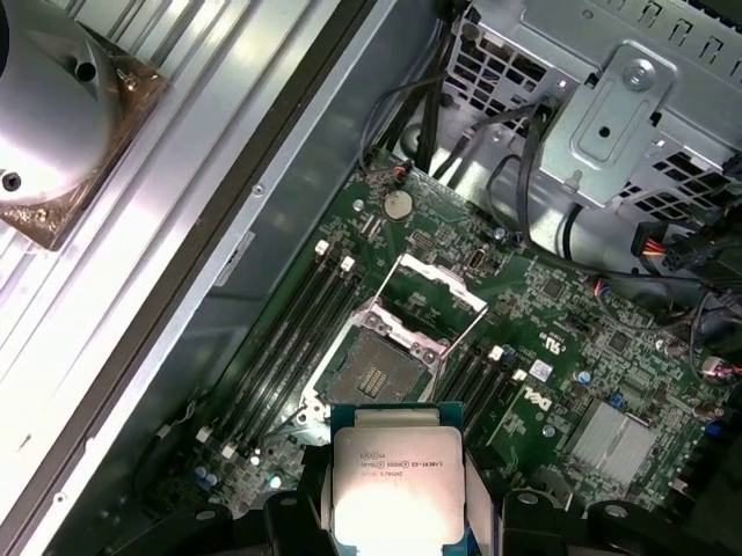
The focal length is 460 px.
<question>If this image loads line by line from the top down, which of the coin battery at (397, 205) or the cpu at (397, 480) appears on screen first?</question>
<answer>the coin battery</answer>
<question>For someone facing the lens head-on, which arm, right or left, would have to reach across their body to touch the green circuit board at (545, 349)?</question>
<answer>right</answer>
